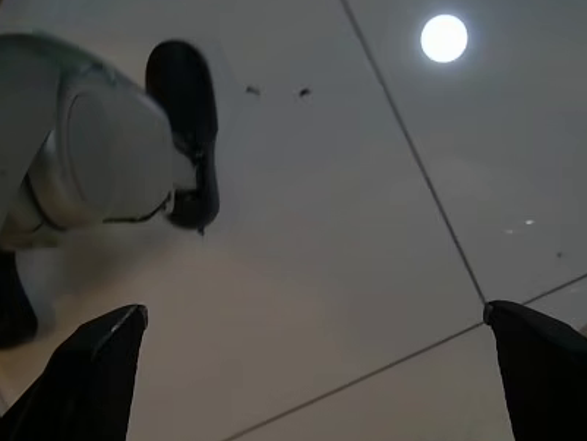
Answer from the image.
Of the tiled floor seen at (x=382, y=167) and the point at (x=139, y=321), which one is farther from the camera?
tiled floor seen at (x=382, y=167)

